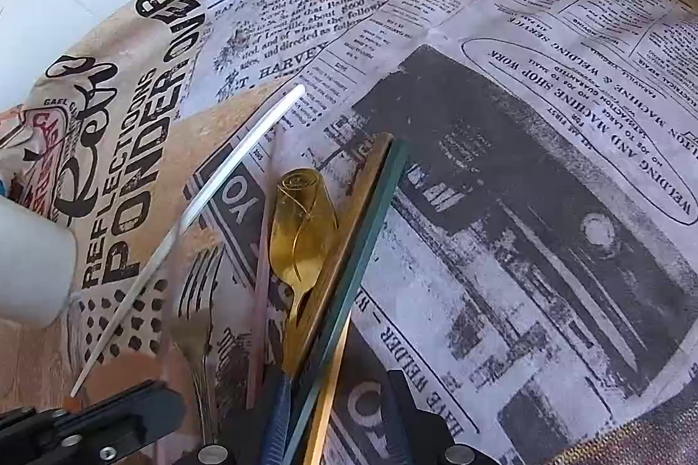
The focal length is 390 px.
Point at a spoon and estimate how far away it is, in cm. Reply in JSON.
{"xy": [304, 238], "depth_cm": 14.2}
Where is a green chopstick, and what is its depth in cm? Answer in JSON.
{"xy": [360, 263], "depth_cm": 13.5}
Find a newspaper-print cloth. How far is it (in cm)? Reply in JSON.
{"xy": [591, 157], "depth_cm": 11.6}
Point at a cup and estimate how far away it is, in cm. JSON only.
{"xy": [11, 269], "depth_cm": 19.0}
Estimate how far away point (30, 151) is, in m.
0.373
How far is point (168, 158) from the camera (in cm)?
22.2
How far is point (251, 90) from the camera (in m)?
0.206
